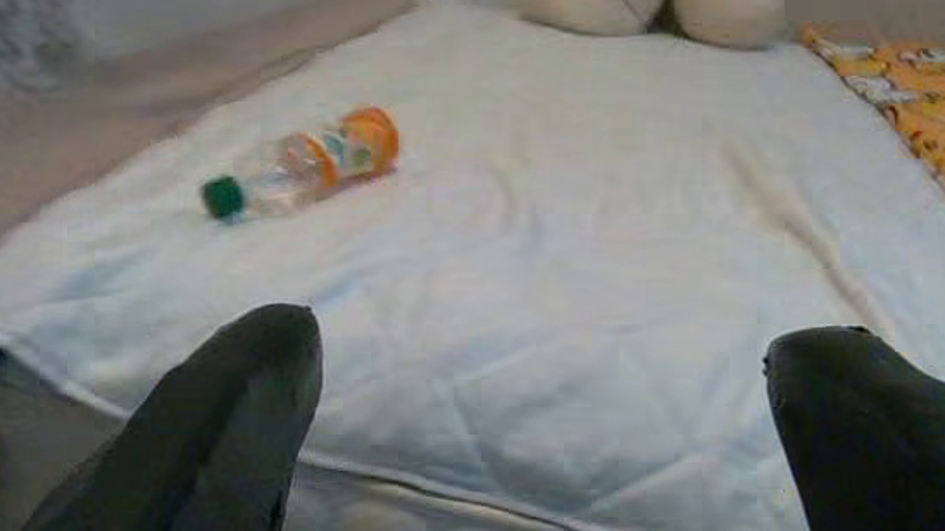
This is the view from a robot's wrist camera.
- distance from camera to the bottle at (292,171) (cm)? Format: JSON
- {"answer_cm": 56.9}
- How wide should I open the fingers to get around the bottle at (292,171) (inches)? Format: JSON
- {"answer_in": 2.1}
